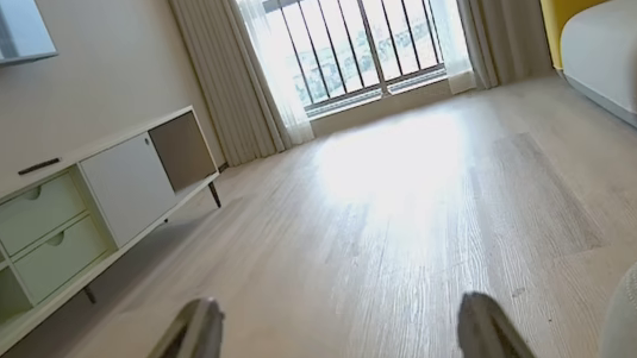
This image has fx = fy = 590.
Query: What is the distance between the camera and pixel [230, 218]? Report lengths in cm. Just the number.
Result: 257.4
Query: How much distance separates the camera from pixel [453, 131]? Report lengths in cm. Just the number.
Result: 272.0
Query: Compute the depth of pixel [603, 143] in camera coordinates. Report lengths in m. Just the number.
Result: 1.883
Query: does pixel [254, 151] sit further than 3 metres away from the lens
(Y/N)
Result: Y.
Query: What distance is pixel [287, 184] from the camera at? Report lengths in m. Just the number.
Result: 2.831
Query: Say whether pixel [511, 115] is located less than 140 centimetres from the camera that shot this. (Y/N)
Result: N.
